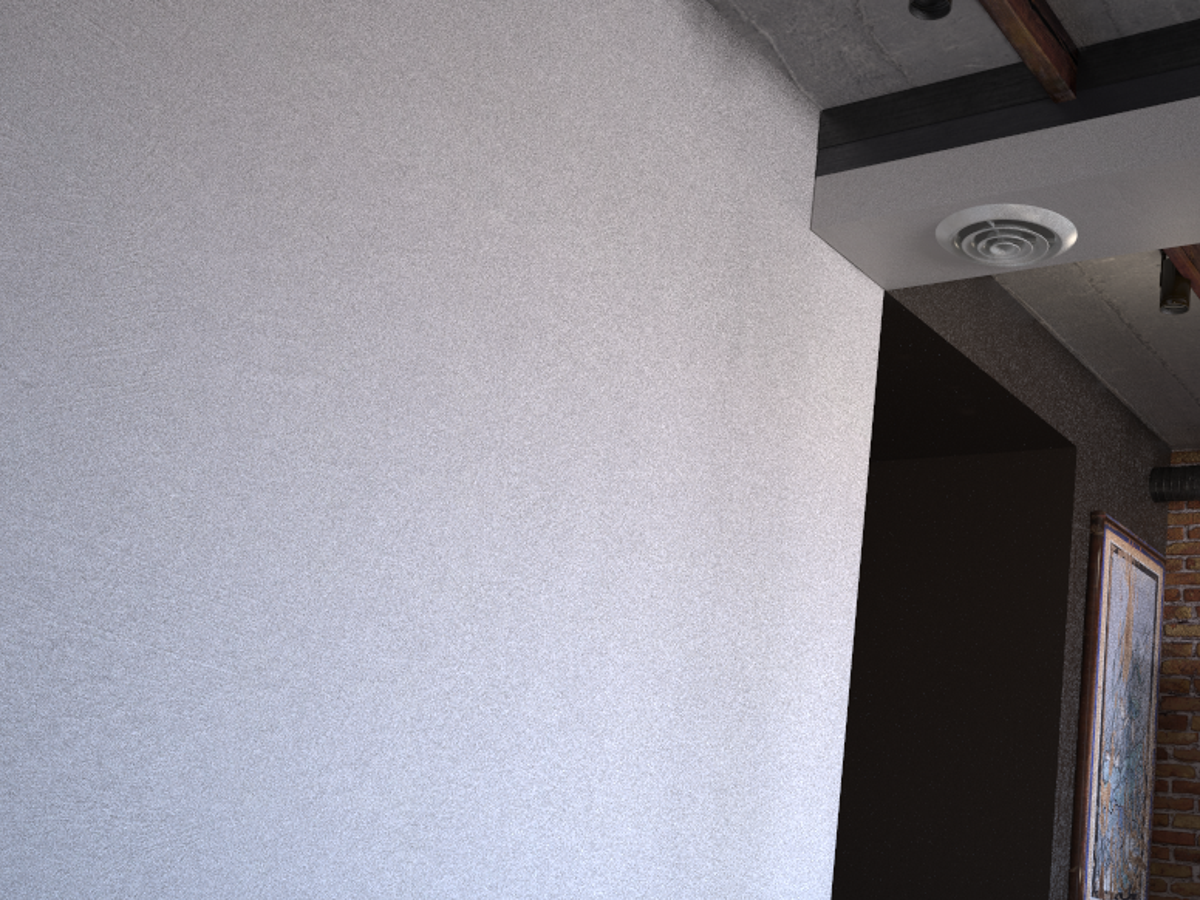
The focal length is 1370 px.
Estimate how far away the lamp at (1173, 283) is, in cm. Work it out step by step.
Opposite edges: (1165, 251), (1165, 313)
Real span ≈ 17.5 cm
Span in the image = 313 − 251 = 62 px
Distance = focal length × real span ÷ span in the image = 1370 × 17.5 ÷ 62 = 386.7 cm
